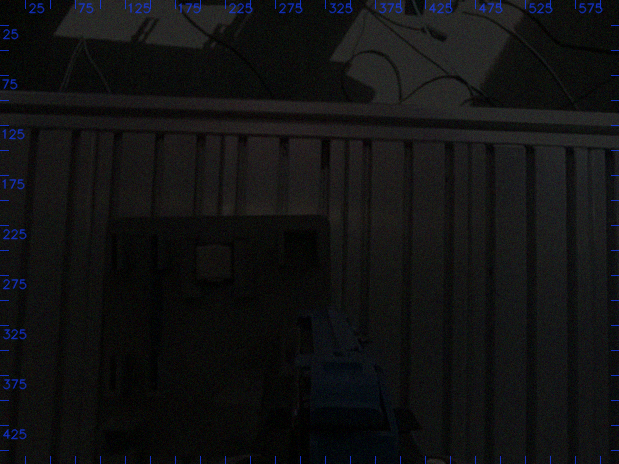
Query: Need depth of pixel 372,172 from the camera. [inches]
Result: 19.3 inches.
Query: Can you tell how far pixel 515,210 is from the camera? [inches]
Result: 19.4 inches.
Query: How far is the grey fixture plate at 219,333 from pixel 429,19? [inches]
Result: 47.7 inches.
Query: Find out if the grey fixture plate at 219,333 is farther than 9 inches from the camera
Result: Yes.
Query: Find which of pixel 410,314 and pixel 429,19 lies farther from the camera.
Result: Pixel 429,19.
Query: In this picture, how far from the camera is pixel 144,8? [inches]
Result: 53.6 inches.
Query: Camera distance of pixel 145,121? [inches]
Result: 19.2 inches.
